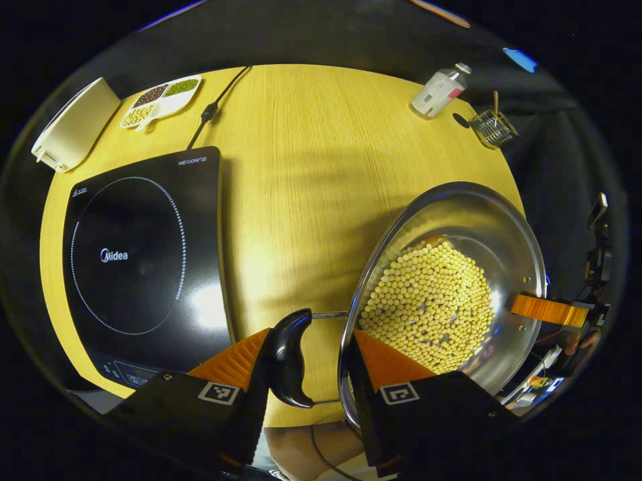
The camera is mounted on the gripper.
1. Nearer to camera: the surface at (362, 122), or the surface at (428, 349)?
the surface at (428, 349)
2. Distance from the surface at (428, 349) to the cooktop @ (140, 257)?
roughly 318 mm
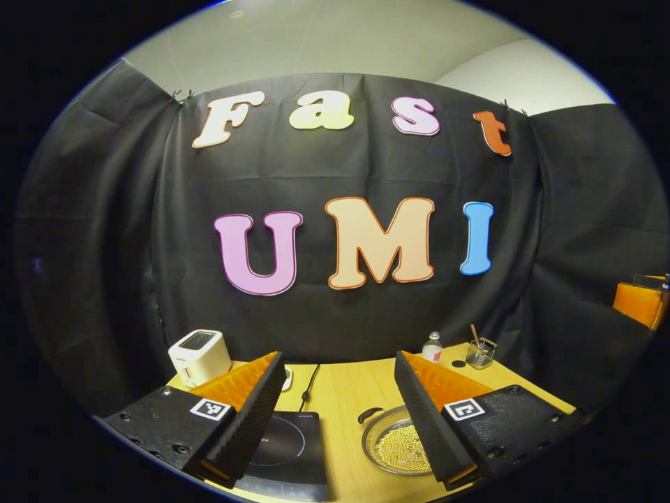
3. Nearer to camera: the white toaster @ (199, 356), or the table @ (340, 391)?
the white toaster
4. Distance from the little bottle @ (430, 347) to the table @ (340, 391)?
roughly 308 mm
